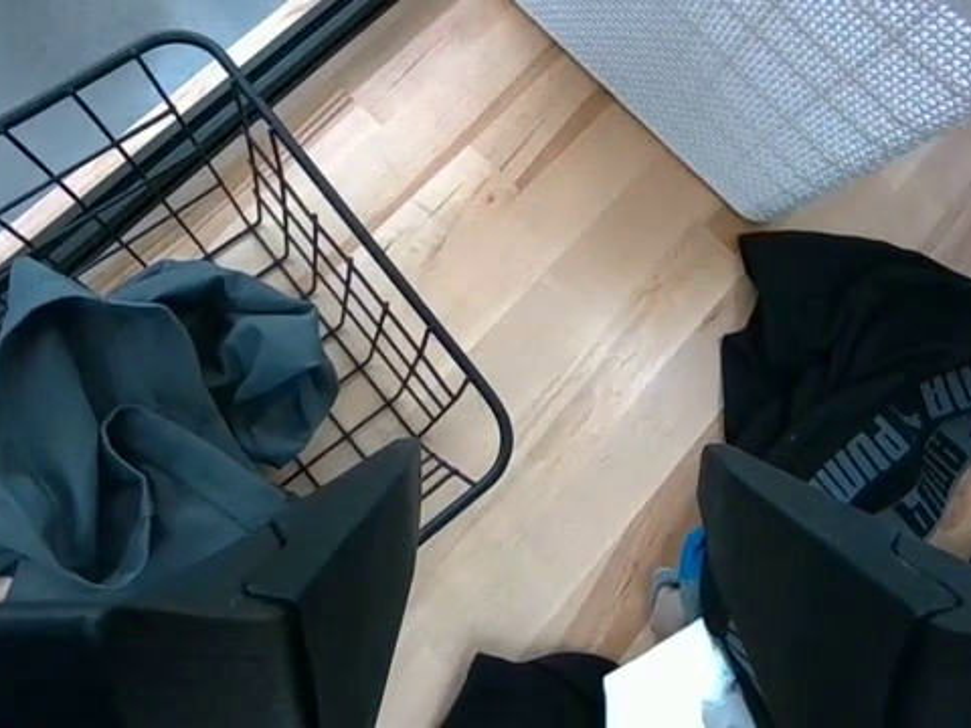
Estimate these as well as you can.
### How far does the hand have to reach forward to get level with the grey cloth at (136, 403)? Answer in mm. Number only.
135

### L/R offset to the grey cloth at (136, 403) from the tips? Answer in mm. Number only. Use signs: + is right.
-153

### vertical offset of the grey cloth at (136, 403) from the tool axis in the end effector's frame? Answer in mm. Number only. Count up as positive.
-43

